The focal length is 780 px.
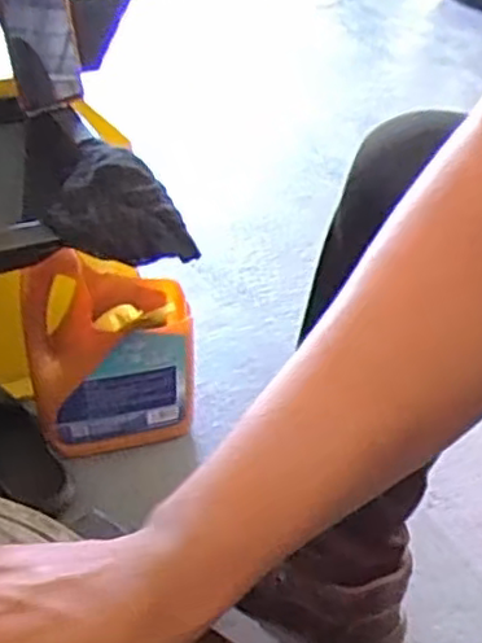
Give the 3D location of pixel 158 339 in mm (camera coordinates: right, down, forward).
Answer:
(-98, 23, 948)

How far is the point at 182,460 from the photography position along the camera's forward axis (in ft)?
3.383

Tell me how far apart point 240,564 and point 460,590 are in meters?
0.640

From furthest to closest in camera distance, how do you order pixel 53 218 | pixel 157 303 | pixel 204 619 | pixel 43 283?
1. pixel 157 303
2. pixel 43 283
3. pixel 53 218
4. pixel 204 619

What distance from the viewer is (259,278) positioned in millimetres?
1372

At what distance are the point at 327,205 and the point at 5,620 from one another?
1.384 meters

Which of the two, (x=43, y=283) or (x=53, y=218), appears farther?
(x=43, y=283)

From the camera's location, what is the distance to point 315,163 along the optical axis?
1686mm

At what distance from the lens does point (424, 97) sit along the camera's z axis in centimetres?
216.6

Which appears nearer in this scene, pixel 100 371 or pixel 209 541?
pixel 209 541

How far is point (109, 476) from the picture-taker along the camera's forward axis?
971 mm

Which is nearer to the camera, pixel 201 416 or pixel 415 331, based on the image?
pixel 415 331

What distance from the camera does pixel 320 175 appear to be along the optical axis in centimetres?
166.3

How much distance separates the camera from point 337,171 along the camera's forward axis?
5.540 feet

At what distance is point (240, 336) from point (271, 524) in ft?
3.058

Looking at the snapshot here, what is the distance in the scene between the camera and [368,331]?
329 millimetres

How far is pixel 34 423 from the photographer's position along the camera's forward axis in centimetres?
100.3

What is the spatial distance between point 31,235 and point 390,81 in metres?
1.681

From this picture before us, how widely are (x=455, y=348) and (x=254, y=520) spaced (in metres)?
0.110

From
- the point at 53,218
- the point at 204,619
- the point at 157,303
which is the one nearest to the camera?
the point at 204,619

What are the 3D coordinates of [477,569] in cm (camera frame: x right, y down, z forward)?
(28.1, 29.2, 88.7)

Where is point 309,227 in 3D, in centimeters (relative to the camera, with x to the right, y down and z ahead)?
(13.0, -17.2, 153.4)

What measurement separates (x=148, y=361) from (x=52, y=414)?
0.144 metres
